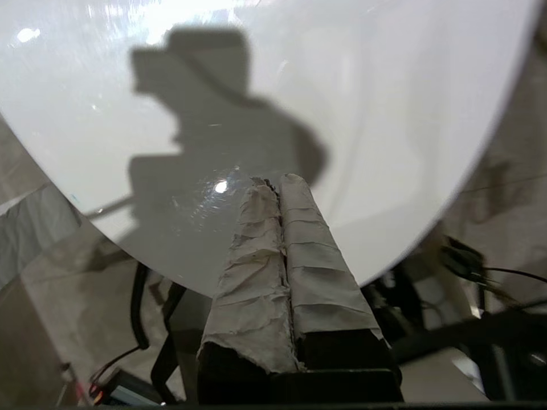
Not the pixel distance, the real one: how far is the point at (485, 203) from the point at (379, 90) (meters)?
0.747 m
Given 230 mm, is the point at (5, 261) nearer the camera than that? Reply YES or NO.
NO
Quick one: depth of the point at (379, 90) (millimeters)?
270 mm
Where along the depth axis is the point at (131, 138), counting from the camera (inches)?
9.6 in
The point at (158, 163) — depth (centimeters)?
25.4 cm
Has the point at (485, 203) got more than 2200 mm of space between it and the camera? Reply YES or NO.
NO
